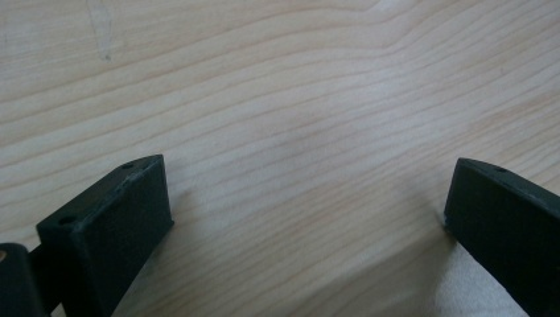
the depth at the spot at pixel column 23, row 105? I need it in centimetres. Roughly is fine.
12
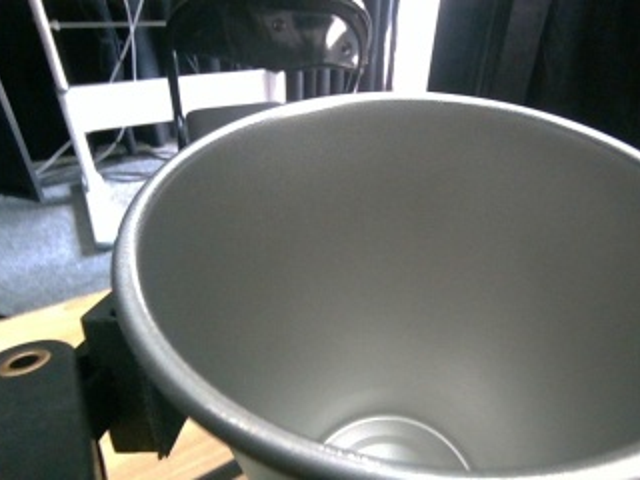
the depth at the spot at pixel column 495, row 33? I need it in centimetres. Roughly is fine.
124
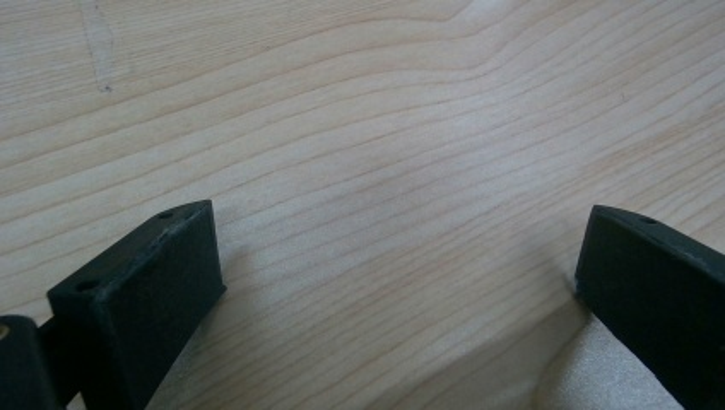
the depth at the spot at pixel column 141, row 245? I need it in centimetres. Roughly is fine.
7
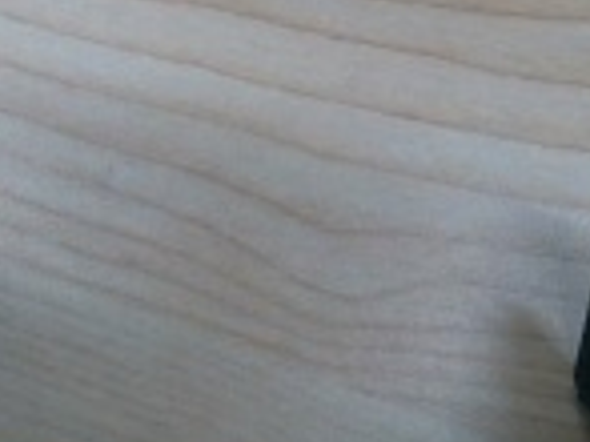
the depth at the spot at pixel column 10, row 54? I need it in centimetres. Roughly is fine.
12
